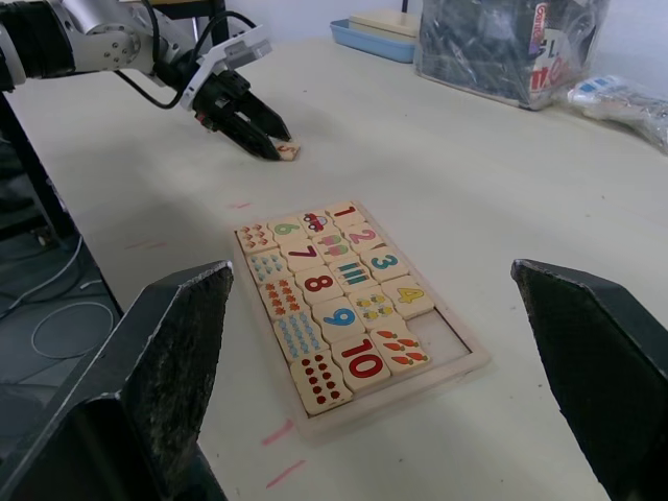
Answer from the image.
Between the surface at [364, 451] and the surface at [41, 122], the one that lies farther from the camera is the surface at [41, 122].
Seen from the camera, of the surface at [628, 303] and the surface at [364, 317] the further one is the surface at [364, 317].
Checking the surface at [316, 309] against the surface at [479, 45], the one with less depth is the surface at [316, 309].
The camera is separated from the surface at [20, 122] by 526 mm.
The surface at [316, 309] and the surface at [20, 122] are 510 mm apart.
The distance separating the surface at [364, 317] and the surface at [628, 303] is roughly 217 mm.
